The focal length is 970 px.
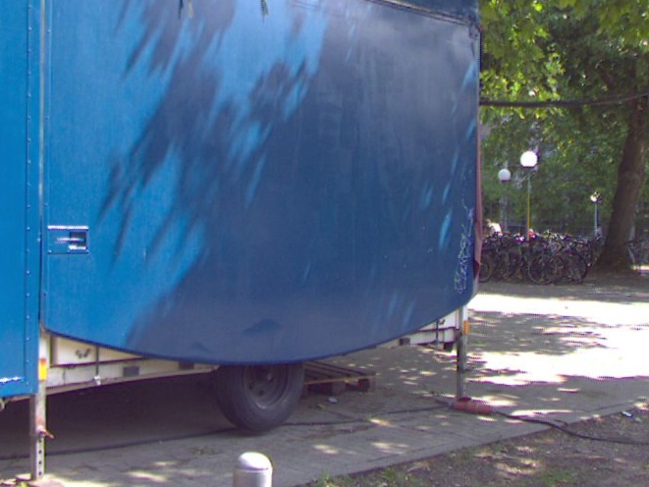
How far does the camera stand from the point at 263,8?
5.53 m

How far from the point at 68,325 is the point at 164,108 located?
1.22 m

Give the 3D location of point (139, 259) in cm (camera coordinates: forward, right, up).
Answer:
(491, -95, -8)

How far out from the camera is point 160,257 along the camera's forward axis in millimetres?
4970

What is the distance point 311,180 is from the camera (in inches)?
231

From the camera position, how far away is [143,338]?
194 inches

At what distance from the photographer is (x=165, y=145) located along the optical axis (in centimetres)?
500

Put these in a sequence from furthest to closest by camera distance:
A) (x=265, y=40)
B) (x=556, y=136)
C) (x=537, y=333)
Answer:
(x=556, y=136) → (x=537, y=333) → (x=265, y=40)

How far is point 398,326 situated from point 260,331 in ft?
4.08

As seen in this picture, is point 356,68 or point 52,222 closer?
point 52,222

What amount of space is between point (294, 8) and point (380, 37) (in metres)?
0.82

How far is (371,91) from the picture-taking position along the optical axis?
20.5 feet

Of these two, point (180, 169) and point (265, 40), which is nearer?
point (180, 169)

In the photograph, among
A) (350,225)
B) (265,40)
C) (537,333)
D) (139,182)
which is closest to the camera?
(139,182)

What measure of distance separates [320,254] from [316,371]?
1.64 metres

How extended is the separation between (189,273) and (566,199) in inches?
2586

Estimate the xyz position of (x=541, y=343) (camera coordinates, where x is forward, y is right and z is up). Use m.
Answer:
(11.12, 2.35, -1.05)

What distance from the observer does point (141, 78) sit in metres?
4.88

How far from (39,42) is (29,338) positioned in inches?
52.5

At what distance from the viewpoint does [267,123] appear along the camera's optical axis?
5575 millimetres

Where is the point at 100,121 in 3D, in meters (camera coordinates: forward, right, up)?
(4.70, -1.11, 0.58)

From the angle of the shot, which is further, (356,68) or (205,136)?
(356,68)

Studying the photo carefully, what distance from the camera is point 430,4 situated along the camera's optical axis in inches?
266
